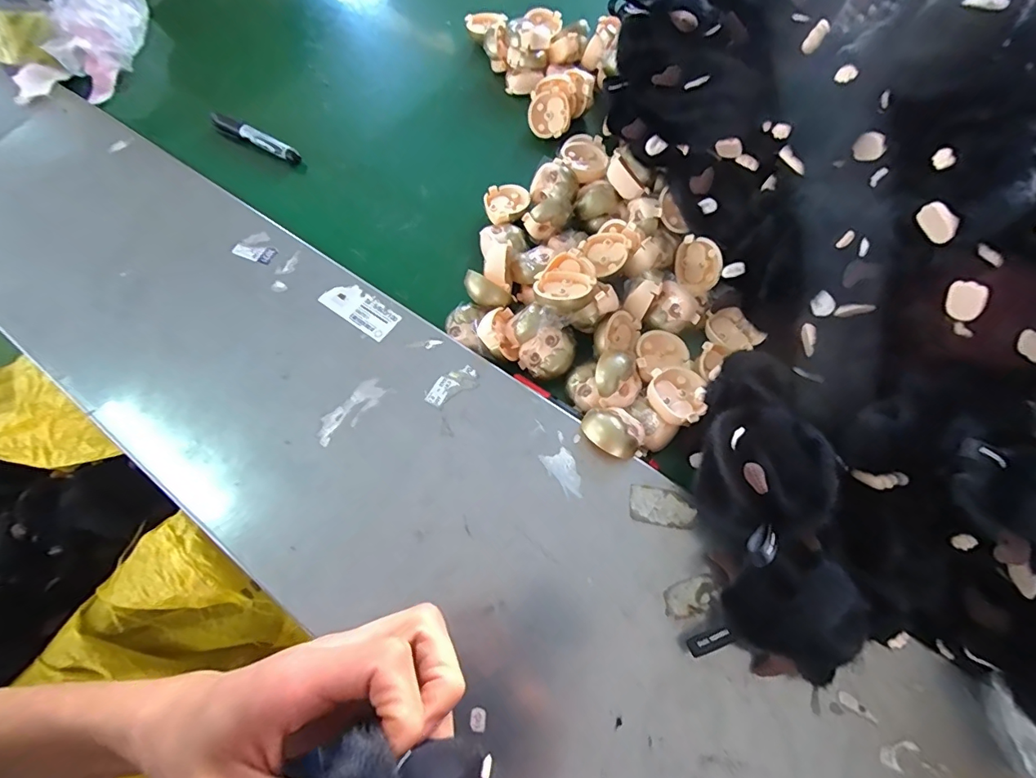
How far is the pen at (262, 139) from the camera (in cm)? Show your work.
Edge pixels: (211, 117), (301, 159)
True size across the line of sight ≈ 11.8 cm
Size in the image = sqrt((301 - 211)^2 + (159 - 117)^2) = 99 px
Focal length ≈ 470 px
Distance = focal length * true size / size in the image = 470 * 11.8 / 99 = 56.0 cm
